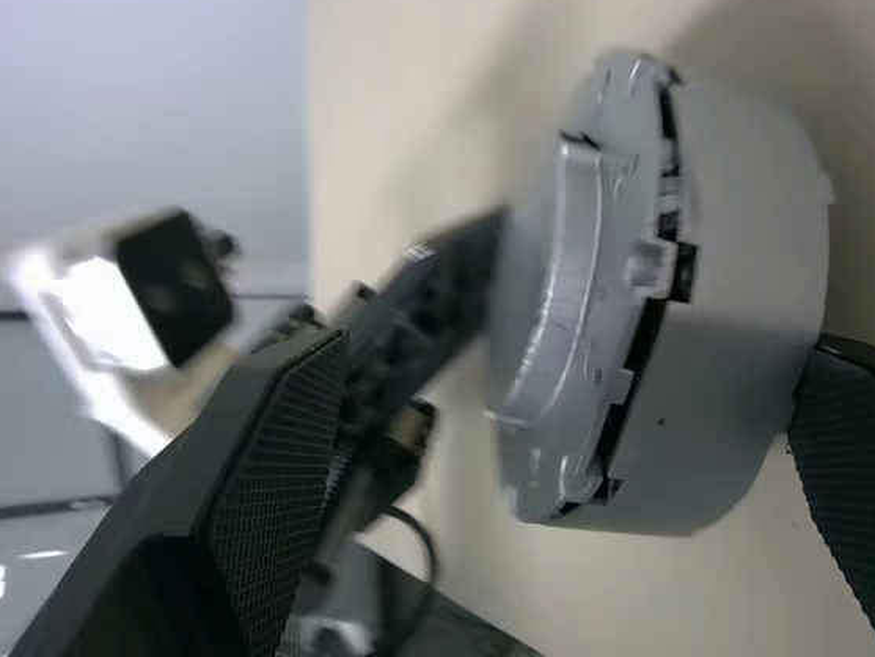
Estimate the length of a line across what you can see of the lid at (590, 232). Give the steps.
Physical size ≈ 7.5 cm
Edges: (537, 518), (624, 52)
Apparent size = √((624 - 537)² + (518 - 52)²) = 474 px
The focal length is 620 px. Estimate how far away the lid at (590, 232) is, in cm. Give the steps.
Distance = focal length · physical size / apparent size = 620 · 7.5 / 474 = 9.8 cm
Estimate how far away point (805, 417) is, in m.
0.083
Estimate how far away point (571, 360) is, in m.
0.090
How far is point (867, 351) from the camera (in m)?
0.078
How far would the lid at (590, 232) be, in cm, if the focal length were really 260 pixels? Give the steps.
Distance = focal length · physical size / apparent size = 260 · 7.5 / 474 = 4.1 cm
